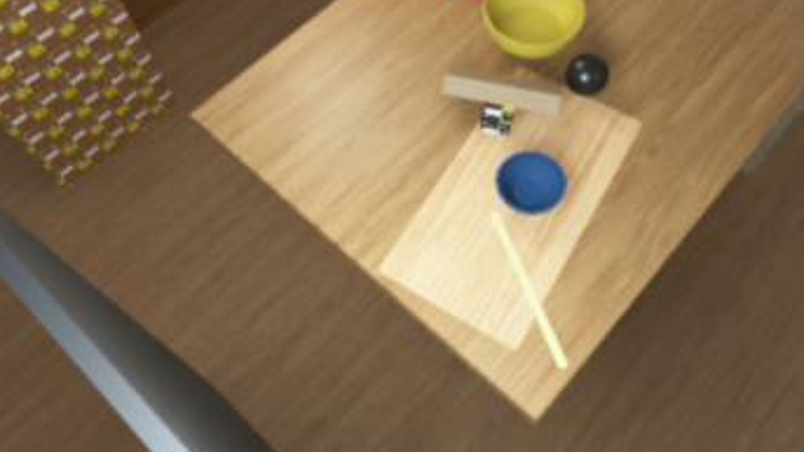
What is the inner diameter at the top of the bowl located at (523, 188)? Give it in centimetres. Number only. 8.9
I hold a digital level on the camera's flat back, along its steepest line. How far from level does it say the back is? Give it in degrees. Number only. 25
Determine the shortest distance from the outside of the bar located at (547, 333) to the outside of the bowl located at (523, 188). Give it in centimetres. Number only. 2.1
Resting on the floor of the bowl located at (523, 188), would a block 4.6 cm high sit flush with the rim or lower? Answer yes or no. no
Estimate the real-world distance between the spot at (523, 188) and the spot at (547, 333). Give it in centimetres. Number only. 21.1
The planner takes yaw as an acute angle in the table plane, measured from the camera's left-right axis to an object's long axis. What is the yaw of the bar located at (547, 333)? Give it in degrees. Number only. 71
